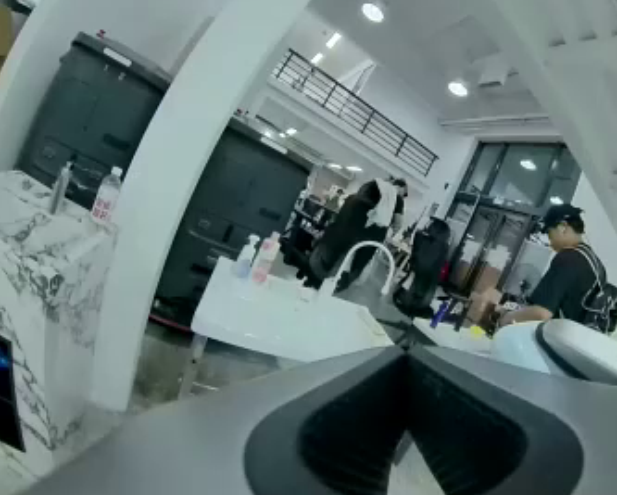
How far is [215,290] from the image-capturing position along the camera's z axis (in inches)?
36.61

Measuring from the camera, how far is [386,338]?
112.7 cm

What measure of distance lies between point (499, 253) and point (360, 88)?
5145 mm

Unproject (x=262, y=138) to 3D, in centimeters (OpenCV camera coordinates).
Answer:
(-21.6, -46.1, 119.5)

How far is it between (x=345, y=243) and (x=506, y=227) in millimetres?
4890

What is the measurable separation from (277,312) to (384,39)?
667.6 centimetres

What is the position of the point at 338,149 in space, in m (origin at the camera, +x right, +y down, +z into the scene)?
(0.648, -2.424, 6.705)

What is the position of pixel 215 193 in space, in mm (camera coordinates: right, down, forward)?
(-416, -228, 1278)

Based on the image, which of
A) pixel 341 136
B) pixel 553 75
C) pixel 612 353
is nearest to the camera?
pixel 612 353

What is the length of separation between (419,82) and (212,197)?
22.271 ft

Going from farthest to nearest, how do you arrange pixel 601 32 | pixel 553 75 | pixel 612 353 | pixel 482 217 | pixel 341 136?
pixel 341 136, pixel 482 217, pixel 553 75, pixel 601 32, pixel 612 353

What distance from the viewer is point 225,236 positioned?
1352 mm

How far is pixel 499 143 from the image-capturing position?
5497mm

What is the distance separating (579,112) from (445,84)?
506.2 centimetres

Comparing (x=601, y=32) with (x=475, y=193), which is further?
(x=475, y=193)

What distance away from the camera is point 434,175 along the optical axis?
696.5 cm

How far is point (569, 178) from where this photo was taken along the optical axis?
373.6 centimetres

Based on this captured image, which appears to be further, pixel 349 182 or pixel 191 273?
pixel 349 182

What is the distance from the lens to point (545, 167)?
4278 millimetres

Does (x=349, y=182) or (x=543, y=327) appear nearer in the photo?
(x=543, y=327)

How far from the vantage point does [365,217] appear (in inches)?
71.71

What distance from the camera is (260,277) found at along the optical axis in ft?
3.714

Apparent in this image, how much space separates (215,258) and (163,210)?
0.437 meters
